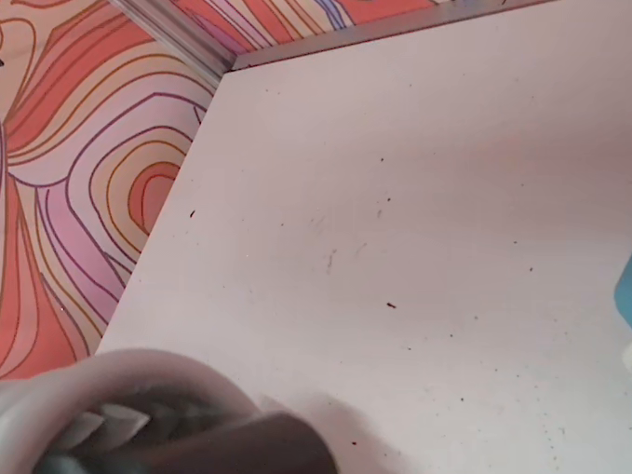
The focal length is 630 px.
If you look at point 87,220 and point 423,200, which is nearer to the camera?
point 423,200

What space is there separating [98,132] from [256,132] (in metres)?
0.21

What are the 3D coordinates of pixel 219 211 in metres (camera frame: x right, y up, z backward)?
(-0.108, 0.026, -0.679)

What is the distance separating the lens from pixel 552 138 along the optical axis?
463mm

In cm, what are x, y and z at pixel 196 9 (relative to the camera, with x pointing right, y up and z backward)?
(-15.1, 26.4, -77.7)

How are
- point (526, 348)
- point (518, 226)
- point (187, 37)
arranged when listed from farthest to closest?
point (187, 37) > point (518, 226) > point (526, 348)

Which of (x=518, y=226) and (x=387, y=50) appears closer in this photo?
(x=518, y=226)

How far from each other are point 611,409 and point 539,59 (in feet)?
0.77

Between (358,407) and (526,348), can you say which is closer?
(526,348)

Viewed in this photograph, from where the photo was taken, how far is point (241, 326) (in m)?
0.57

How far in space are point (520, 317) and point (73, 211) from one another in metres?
0.53

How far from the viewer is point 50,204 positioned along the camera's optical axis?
720mm

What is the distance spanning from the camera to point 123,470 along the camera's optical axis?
0.07 metres

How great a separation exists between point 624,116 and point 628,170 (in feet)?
0.12

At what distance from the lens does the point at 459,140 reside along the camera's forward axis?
0.51 metres

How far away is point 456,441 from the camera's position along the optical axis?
40.4 centimetres

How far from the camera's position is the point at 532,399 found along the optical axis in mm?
392

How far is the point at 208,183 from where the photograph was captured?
2.352 feet

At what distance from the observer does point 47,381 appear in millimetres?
84

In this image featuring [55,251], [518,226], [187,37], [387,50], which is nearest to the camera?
[518,226]

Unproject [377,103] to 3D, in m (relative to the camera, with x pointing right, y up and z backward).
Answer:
(0.045, 0.108, -0.589)

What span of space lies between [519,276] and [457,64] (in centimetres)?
18.9

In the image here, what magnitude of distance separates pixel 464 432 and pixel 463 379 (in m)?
0.03
